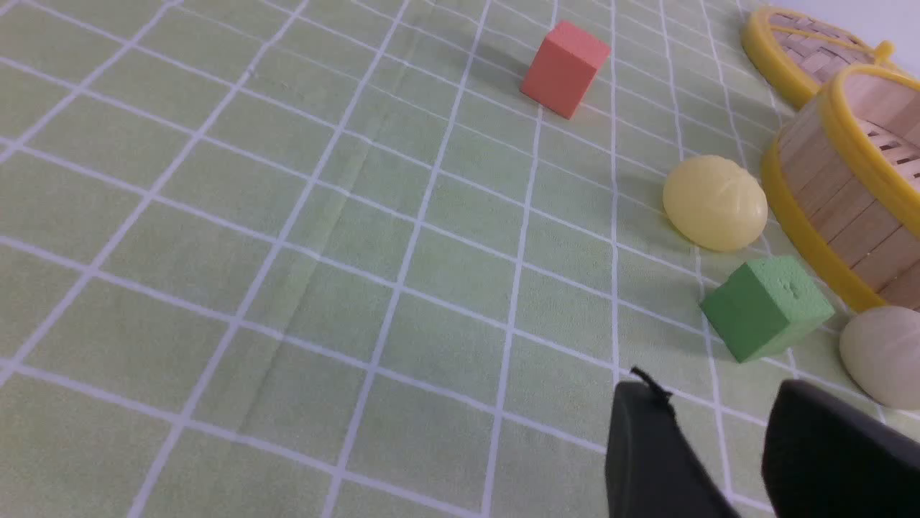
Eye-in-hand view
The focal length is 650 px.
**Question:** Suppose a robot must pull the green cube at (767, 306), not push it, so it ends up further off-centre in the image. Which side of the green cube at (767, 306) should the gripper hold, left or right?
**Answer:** right

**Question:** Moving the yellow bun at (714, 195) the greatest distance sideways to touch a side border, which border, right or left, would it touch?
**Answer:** left

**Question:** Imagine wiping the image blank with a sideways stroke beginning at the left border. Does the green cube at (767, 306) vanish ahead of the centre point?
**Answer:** no

